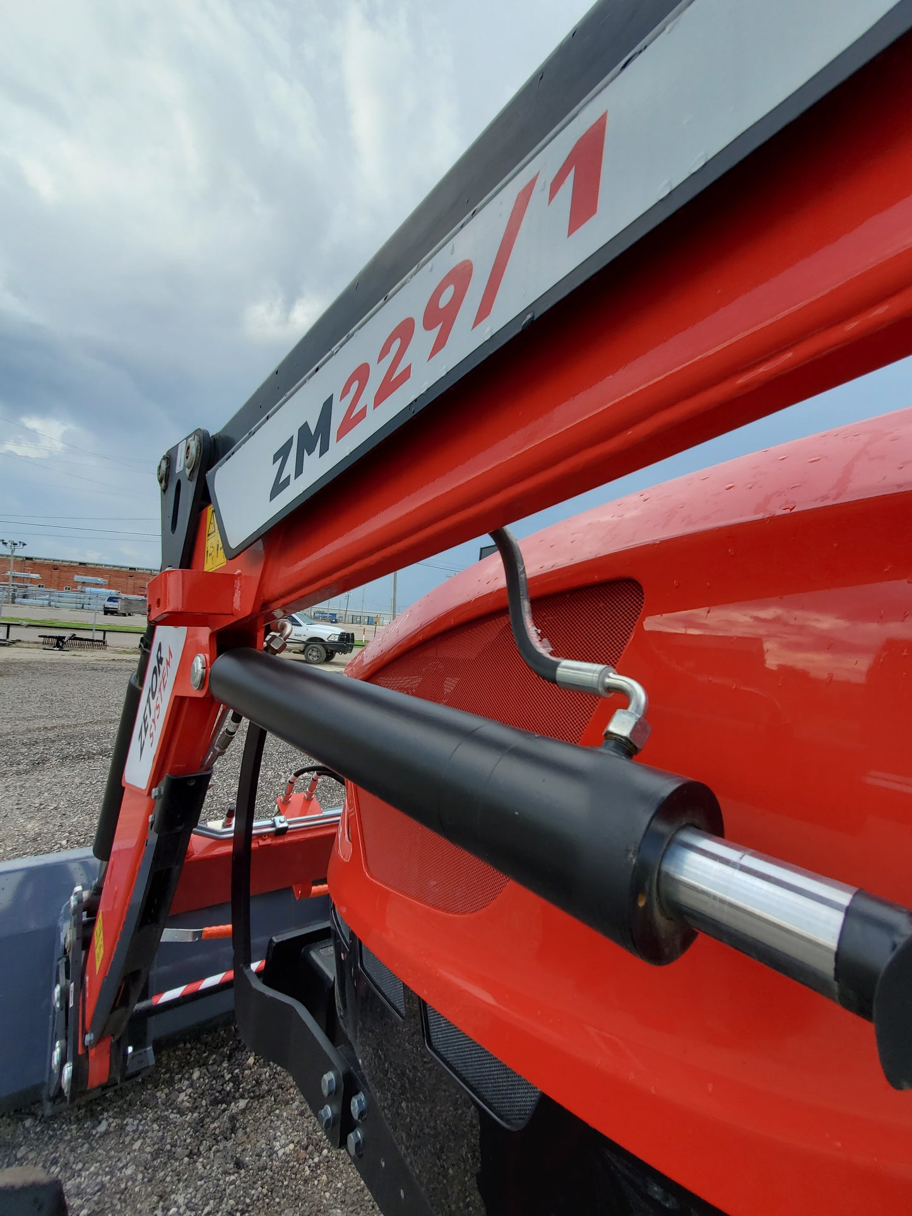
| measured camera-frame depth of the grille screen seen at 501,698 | 77.3 cm. |
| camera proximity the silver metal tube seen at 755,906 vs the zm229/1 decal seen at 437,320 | The silver metal tube. |
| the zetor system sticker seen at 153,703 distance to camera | 110.5 cm. |
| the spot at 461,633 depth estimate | 83.7 cm. |
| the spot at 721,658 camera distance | 55.2 cm. |
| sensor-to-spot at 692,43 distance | 38.9 cm. |
